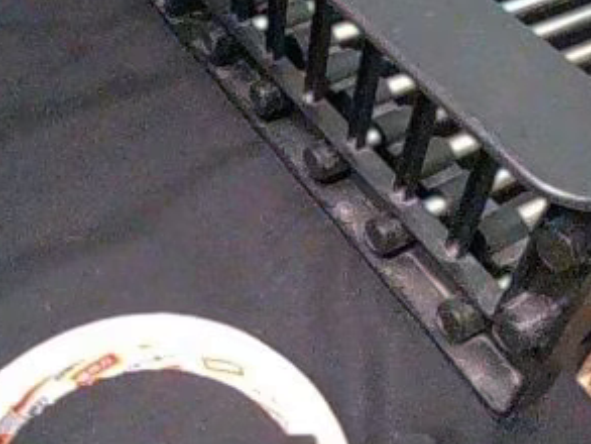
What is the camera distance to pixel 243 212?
0.237 m

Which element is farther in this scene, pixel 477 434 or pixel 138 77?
pixel 138 77

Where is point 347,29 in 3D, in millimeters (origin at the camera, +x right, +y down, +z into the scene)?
(18, -67, 276)

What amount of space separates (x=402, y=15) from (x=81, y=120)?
0.136 metres

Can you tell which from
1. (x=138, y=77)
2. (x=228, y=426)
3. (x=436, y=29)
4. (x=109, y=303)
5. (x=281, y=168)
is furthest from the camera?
(x=138, y=77)

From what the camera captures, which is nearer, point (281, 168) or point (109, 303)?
point (109, 303)

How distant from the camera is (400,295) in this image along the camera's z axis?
8.60 inches

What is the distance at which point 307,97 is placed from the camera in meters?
0.240

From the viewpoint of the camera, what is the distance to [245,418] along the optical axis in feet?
0.633

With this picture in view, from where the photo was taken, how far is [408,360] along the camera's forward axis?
0.207 meters

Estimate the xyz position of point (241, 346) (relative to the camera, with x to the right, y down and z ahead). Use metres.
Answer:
(-0.013, 0.030, 0.195)

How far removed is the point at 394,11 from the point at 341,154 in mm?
76

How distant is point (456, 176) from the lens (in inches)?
9.18

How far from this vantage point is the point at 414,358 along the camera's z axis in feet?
0.682

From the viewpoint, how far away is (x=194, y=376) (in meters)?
0.200

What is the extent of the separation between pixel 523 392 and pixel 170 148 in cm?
13.2

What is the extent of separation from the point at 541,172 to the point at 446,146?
11.3cm
